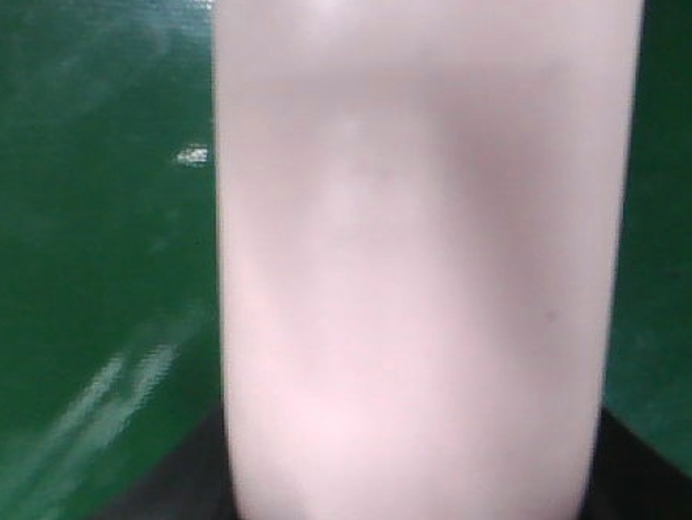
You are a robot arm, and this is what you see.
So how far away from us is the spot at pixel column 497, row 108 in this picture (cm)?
7.6
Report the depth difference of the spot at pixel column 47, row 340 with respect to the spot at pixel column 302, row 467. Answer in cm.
8.7
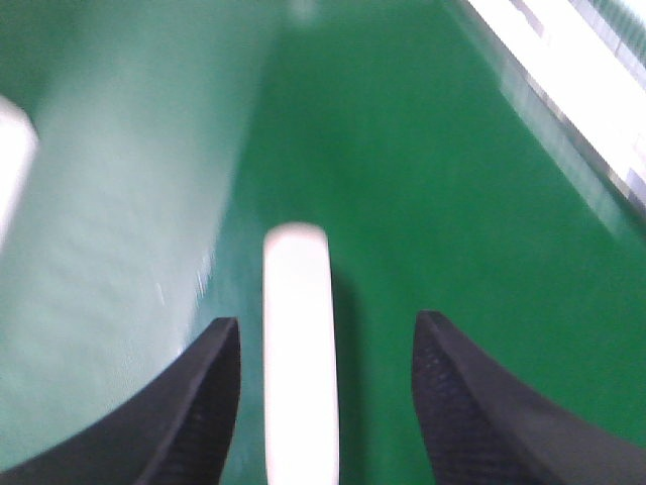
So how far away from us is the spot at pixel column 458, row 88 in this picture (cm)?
41.5
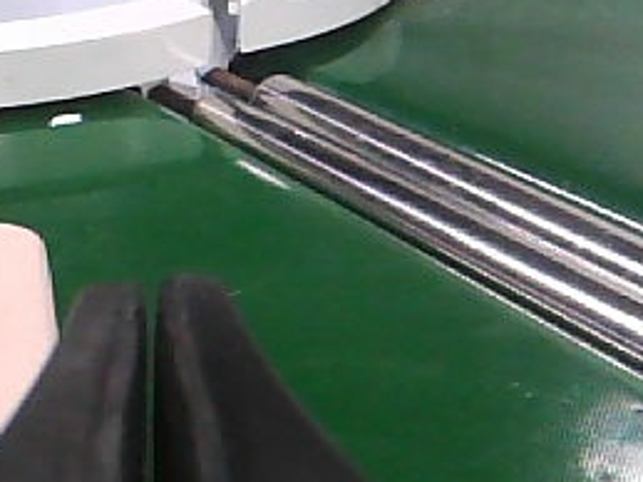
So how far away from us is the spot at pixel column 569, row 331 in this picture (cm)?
48.2
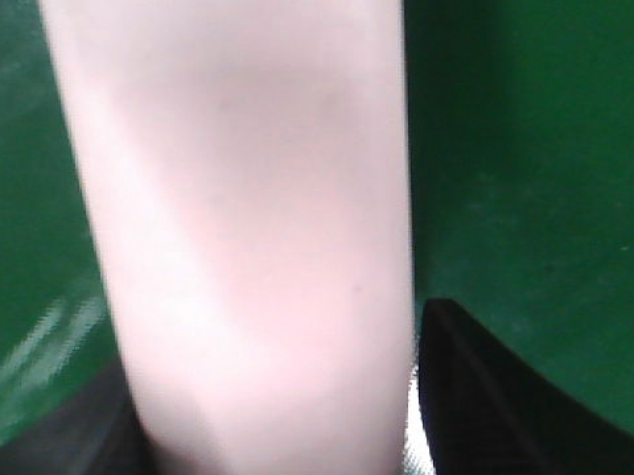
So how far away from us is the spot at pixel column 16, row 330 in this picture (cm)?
15.6
